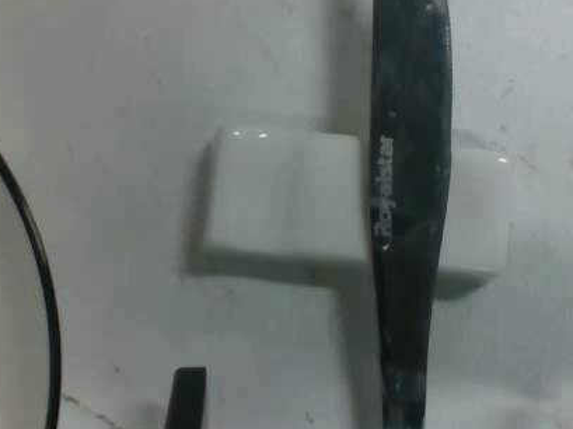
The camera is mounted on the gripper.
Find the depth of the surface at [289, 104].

21.5cm

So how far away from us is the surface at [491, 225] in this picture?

20.0cm

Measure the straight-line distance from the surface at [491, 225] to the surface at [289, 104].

5.8cm

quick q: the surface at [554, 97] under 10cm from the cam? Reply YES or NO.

NO

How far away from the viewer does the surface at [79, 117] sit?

21.2cm

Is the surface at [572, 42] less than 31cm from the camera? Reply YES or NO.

YES

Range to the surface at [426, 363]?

19.6cm

